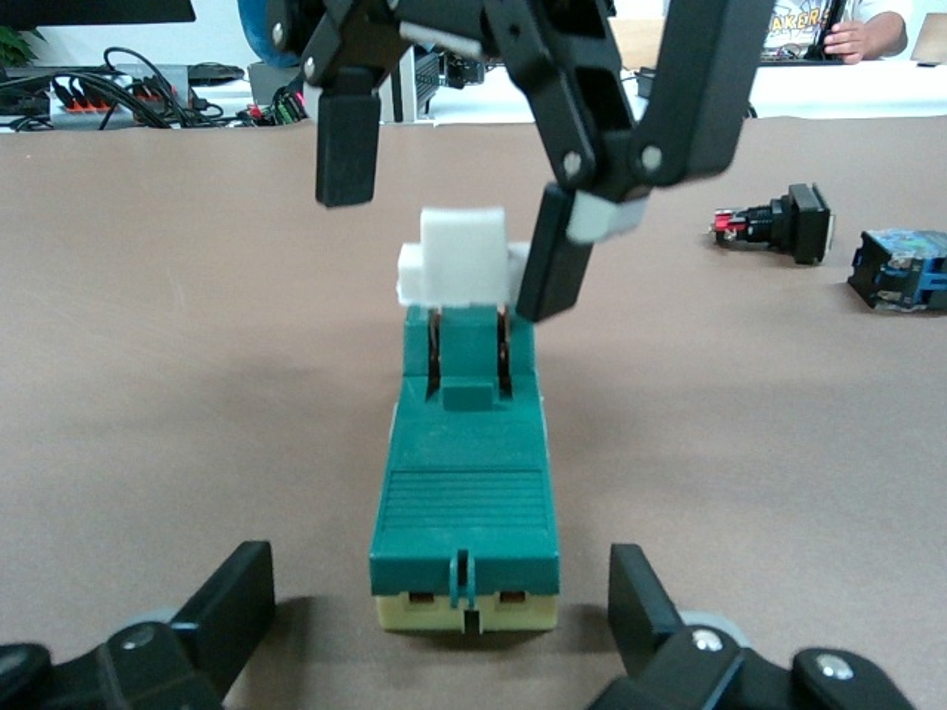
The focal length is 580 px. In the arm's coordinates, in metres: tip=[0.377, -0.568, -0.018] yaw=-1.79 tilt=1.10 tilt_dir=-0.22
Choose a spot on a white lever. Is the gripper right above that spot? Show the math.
White lever: at (462, 262)
Where the gripper would land: (442, 578)
Error right in the picture ≈ 0.006 m
Error up in the picture ≈ 0.059 m
Picture right, in the arm's axes = (cos(yaw), sin(yaw)) = (cos(-1.79), sin(-1.79)) = (-0.217, -0.976)
Picture up, in the arm's axes = (-sin(yaw), cos(yaw)) = (0.976, -0.217)
Move = error right * picture right + error up * picture up = 0.006 * (-0.217, -0.976) + 0.059 * (0.976, -0.217) = (0.056, -0.019) m
Goal = tip + move = (0.377, -0.568) + (0.056, -0.019) = (0.433, -0.587) m
Length of the move = sqrt(0.056^2 + (-0.019)^2) = 0.059 m
Lined up (within 0.02 m)? 0.059 >= 0.02, so no
